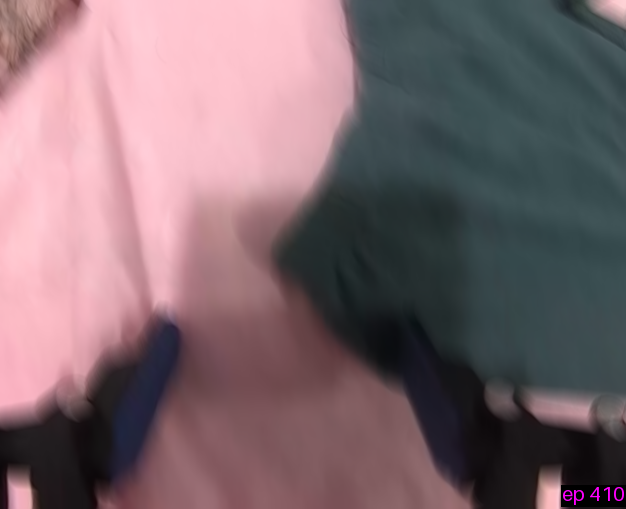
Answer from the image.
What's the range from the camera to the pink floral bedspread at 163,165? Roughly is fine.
6 inches, roughly.
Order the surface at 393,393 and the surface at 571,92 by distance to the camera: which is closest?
The surface at 393,393 sits closer.
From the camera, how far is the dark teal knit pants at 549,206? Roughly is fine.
Its depth is about 5 inches.
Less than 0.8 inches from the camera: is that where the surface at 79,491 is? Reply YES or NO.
NO
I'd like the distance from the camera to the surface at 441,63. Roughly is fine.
The depth is 7 inches.
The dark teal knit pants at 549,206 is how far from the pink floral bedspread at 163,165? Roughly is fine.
~6 inches
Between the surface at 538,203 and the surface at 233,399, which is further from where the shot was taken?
Probably the surface at 538,203.
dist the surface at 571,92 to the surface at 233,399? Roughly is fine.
approx 8 inches
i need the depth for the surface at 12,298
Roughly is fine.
It's about 5 inches away.
